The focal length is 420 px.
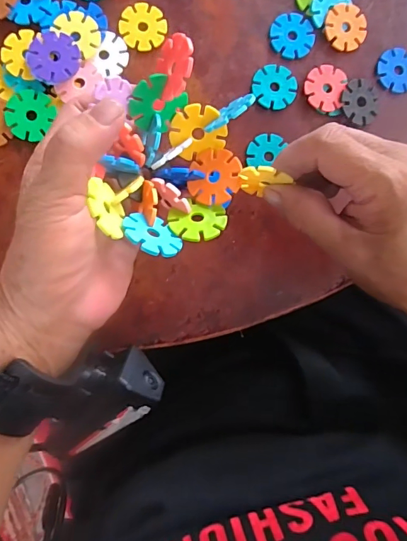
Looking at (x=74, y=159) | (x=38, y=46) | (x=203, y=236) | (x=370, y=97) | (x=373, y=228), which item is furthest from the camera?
(x=370, y=97)

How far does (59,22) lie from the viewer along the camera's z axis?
0.27m

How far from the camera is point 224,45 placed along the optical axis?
0.29 meters

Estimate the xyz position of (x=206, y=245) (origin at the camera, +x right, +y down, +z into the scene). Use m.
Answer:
(0.002, -0.018, 0.287)

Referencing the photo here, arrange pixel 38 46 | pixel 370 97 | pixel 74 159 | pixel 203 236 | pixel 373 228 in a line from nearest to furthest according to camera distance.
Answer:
pixel 74 159
pixel 373 228
pixel 203 236
pixel 38 46
pixel 370 97

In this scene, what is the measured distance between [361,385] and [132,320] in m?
0.17

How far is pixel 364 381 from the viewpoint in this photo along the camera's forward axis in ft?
1.04

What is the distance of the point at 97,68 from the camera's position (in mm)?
275

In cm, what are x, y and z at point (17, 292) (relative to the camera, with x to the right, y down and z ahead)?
(-8.2, 0.9, 18.7)

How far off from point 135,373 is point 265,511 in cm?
9.1

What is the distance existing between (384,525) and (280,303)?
0.467ft

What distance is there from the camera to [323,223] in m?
0.21

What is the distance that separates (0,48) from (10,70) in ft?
0.05

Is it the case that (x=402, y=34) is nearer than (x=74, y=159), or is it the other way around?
(x=74, y=159)

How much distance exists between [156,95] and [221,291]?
13.4cm

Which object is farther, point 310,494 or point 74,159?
point 310,494

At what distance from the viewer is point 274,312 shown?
0.30 meters

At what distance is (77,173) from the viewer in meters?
0.18

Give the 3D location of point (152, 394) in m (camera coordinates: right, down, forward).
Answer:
(-0.027, 0.067, 0.235)

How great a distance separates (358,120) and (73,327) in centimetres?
23.5

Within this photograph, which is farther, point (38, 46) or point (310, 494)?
point (38, 46)

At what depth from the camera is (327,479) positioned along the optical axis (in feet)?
0.72

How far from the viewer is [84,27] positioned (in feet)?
0.88
